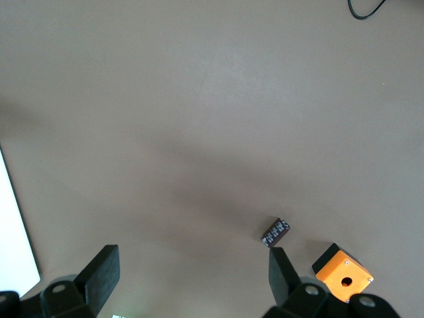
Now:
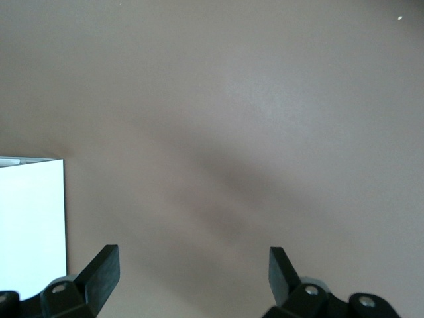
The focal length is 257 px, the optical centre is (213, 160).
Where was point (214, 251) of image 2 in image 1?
[155, 191]
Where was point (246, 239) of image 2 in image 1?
[179, 173]
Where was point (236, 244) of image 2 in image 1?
[171, 180]
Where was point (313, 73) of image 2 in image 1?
[196, 11]
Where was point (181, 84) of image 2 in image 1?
[87, 47]
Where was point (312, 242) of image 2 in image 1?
[234, 162]
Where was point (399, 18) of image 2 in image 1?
out of view
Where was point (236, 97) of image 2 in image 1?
[138, 48]
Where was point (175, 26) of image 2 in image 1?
out of view
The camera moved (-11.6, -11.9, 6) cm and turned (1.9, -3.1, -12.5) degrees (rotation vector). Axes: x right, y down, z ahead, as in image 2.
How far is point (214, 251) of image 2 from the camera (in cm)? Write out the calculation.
Match in image 1: (155, 191)
Lens distortion: small
Without the rotation = (155, 191) rotated by (-1.9, 3.1, 12.5) degrees = (163, 188)
Parallax in y = 188 - 251 = -63 px
Pixels from centre = 188 - 160 = 28 px
Depth = (focal length * move down - pixels from centre * move ahead) / parallax = (257 * (-11.9) - 28 * 6) / (-63) = (-3058.3 - 168) / (-63) = -3226.3 / (-63) = 51.2 cm
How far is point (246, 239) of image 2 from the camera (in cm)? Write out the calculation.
Match in image 1: (179, 173)
Lens distortion: small
Without the rotation = (179, 173) rotated by (-1.9, 3.1, 12.5) degrees = (190, 175)
Parallax in y = 175 - 239 = -64 px
Pixels from centre = 175 - 160 = 15 px
Depth = (focal length * move down - pixels from centre * move ahead) / parallax = (257 * (-11.9) - 15 * 6) / (-64) = (-3058.3 - 90) / (-64) = -3148.3 / (-64) = 49.2 cm
